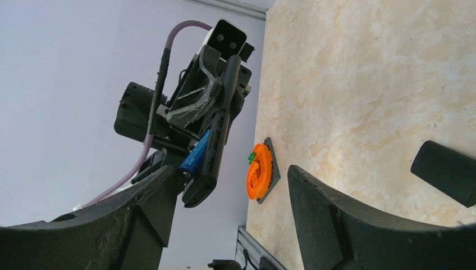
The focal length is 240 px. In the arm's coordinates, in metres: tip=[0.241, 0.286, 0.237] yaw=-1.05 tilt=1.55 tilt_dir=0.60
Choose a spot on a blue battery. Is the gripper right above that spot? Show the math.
Blue battery: at (196, 156)
Spot straight below the gripper: (231, 170)
Error right in the picture ≈ -0.002 m
Error up in the picture ≈ 0.008 m
Picture right, in the arm's axes = (cos(yaw), sin(yaw)) = (cos(-1.05), sin(-1.05)) = (0.498, -0.867)
Picture up, in the arm's axes = (-sin(yaw), cos(yaw)) = (0.867, 0.498)
Move = error right × picture right + error up × picture up = -0.002 × (0.498, -0.867) + 0.008 × (0.867, 0.498) = (0.006, 0.006) m
New position = tip + move = (0.241, 0.286) + (0.006, 0.006) = (0.247, 0.292) m
Distance to move = √(0.006² + 0.006²) = 0.008 m
Lined up (within 0.02 m)? 0.008 < 0.02, so yes
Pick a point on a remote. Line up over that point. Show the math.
Remote: at (220, 135)
Spot straight below the gripper: (231, 170)
Error right in the picture ≈ 0.004 m
Error up in the picture ≈ 0.022 m
Picture right, in the arm's axes = (cos(yaw), sin(yaw)) = (cos(-1.05), sin(-1.05)) = (0.498, -0.867)
Picture up, in the arm's axes = (-sin(yaw), cos(yaw)) = (0.867, 0.498)
Move = error right × picture right + error up × picture up = 0.004 × (0.498, -0.867) + 0.022 × (0.867, 0.498) = (0.021, 0.007) m
New position = tip + move = (0.241, 0.286) + (0.021, 0.007) = (0.262, 0.293) m
Distance to move = √(0.021² + 0.007²) = 0.022 m
Lined up already (within 0.02 m)? 0.022 ≥ 0.02, so no
